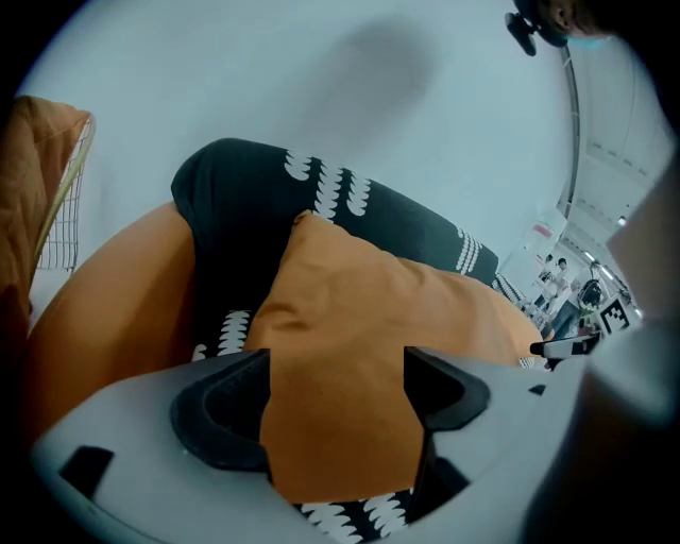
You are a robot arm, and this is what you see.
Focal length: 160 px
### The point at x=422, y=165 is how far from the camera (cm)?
Its depth is about 38 cm.

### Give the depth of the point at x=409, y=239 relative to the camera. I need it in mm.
The depth is 410 mm.

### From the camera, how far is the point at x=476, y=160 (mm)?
Estimated at 413 mm.

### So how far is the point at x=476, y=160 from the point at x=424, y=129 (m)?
Looks like 0.29 m.

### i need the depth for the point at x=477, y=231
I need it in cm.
It's roughly 65 cm from the lens.

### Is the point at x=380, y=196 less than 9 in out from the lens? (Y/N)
N

